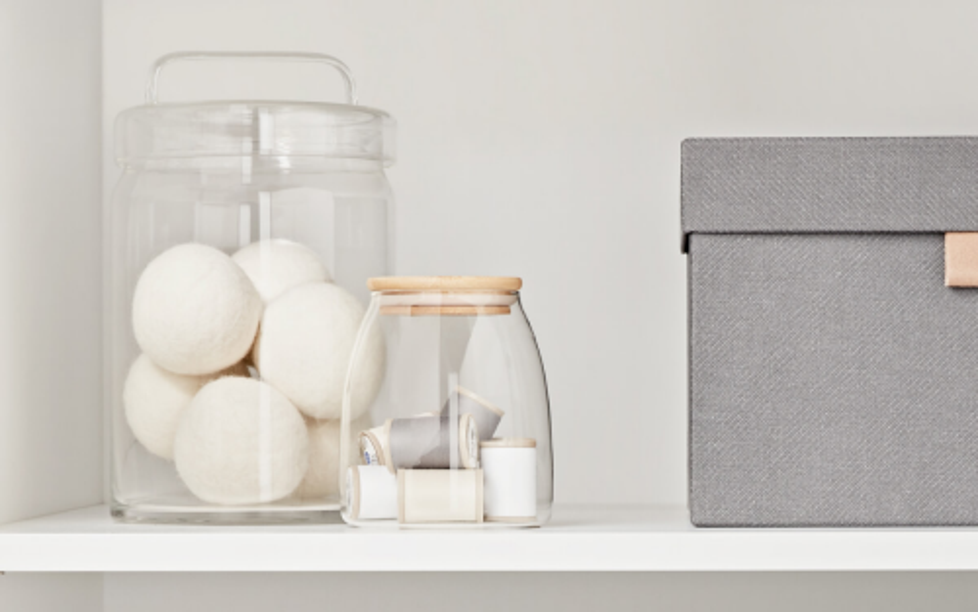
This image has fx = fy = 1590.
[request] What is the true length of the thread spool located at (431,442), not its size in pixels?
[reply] 4.9 cm
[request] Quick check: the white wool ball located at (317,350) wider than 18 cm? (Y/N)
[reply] N
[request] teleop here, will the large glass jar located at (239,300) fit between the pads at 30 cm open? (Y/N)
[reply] Y
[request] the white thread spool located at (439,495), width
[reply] 2.6 cm
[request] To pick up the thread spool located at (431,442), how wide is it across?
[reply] 2.6 cm
